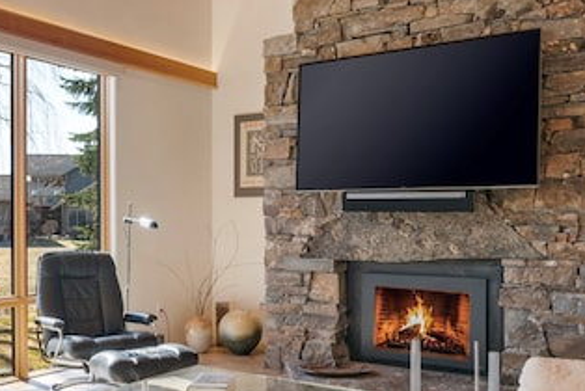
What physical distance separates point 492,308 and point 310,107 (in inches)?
72.1

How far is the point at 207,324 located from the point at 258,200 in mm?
1228

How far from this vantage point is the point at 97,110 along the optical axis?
5.30m

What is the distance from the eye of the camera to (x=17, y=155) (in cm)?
467

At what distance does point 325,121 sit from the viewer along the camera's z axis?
4.71 metres

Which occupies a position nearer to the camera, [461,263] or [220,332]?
[461,263]

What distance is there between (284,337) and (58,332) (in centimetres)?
178

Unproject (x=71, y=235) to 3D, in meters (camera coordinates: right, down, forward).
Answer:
(-1.76, 0.32, 5.05)

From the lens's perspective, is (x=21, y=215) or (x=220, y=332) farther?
(x=220, y=332)

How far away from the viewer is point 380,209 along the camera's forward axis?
4.59 metres

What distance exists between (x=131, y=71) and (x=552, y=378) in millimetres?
3956

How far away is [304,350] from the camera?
15.9ft

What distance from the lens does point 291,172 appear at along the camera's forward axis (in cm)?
499

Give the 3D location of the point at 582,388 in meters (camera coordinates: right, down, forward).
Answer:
(1.10, 0.75, 2.66)

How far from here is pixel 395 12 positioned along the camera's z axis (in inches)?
183

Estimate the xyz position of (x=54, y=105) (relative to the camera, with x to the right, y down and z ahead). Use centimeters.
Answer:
(-187, -71, 499)

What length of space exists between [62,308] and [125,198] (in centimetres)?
139

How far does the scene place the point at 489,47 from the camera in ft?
13.8

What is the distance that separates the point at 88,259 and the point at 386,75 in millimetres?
2399

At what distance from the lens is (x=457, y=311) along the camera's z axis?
461cm
